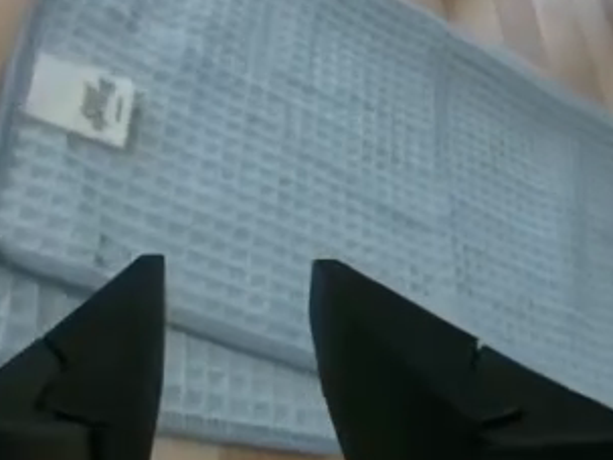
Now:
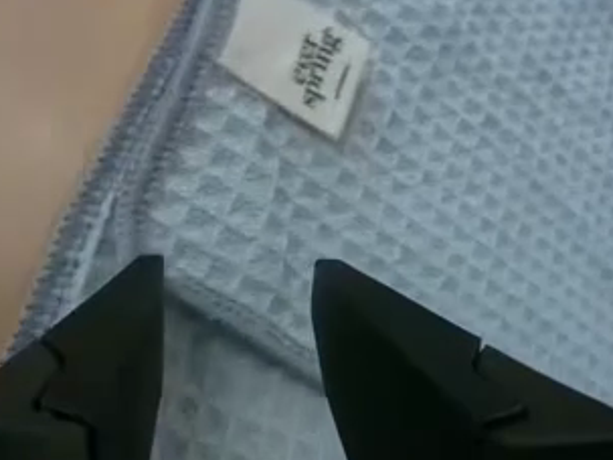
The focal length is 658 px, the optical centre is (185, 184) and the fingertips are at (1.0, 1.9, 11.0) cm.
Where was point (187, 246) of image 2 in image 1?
[23, 232]
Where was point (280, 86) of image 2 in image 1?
[73, 120]
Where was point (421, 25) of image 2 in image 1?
[179, 65]
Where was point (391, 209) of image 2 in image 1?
[181, 188]
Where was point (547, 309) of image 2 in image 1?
[333, 240]
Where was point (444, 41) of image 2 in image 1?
[200, 72]
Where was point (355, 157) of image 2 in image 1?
[144, 158]
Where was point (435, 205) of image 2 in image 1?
[218, 181]
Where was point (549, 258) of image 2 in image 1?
[326, 204]
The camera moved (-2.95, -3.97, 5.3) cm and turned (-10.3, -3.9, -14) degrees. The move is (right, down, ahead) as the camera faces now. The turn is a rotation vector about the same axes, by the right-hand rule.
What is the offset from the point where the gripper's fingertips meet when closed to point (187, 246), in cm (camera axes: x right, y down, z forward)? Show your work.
Same point in image 1: (23, 232)
Lens distortion: small
With the camera's turn undone = (23, 232) rotated by (10.3, 3.9, 14) degrees = (76, 80)
Shift in y = 80 - 246 = -166 px
Pixels from centre = 80 - 184 = -104 px
Depth = (focal length * move down - pixels from centre * move ahead) / shift = (658 * (-3.97) - (-104) * 5.3) / (-166) = (-2612.26 - (-551.2)) / (-166) = -2061.06 / (-166) = 12.4 cm
Right of the camera = (x - centre x) * depth / focal length = (187 - 185) * 12.4 / 658 = 0.0 cm
Down from the camera = (y - centre y) * depth / focal length = (246 - 184) * 12.4 / 658 = 1.2 cm
Offset = (right, down, depth) - fingertips = (0.0, 1.2, 12.4) - (1.0, 1.9, 11.0) = (-1.0, -0.7, 1.4) cm
Between the fingers? no
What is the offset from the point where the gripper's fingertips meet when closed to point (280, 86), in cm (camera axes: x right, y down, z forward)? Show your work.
Same point in image 1: (73, 120)
Lens distortion: small
With the camera's turn undone = (73, 120) rotated by (10.3, 3.9, 14) degrees = (149, -22)
Shift in x = 149 - 280 = -131 px
Pixels from centre = 149 - 185 = -36 px
Depth = (focal length * move right - pixels from centre * move ahead) / shift = (658 * (-2.95) - (-36) * 5.3) / (-131) = (-1941.1 - (-190.8)) / (-131) = -1750.3 / (-131) = 13.4 cm
Right of the camera = (x - centre x) * depth / focal length = (280 - 185) * 13.4 / 658 = 1.9 cm
Down from the camera = (y - centre y) * depth / focal length = (86 - 184) * 13.4 / 658 = -2.0 cm
Offset = (right, down, depth) - fingertips = (1.9, -2.0, 13.4) - (1.0, 1.9, 11.0) = (0.9, -3.9, 2.4) cm
Between the fingers? no
